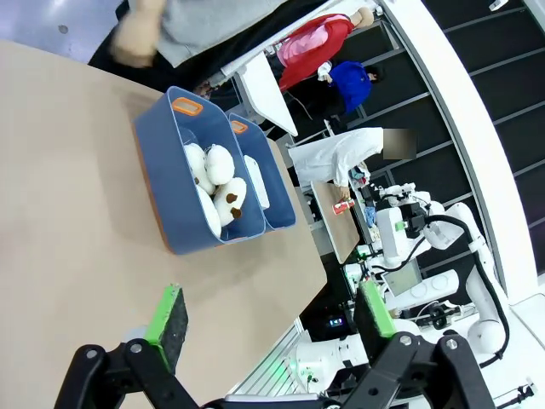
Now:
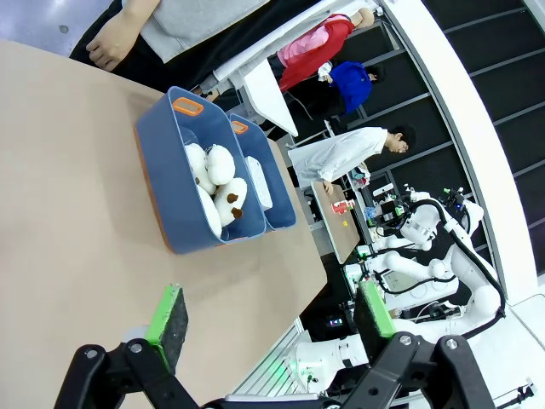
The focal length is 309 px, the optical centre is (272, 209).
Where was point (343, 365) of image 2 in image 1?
[343, 366]
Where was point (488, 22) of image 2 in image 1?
[487, 21]
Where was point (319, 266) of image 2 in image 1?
[319, 266]
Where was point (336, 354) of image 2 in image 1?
[336, 354]
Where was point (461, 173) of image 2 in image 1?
[461, 172]
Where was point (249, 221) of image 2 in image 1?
[248, 221]
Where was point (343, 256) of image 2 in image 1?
[343, 255]
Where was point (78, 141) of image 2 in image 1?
[77, 142]
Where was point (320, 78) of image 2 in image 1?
[320, 78]
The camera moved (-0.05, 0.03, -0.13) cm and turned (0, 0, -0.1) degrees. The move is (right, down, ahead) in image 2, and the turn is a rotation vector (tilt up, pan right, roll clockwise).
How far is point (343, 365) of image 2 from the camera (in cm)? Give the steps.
Match in image 1: (343, 366)
Lens distortion: too large to triangulate
Depth ≈ 92.5 cm
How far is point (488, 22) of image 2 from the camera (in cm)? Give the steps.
Match in image 1: (487, 21)
Lens distortion: too large to triangulate
Depth ≈ 323.3 cm
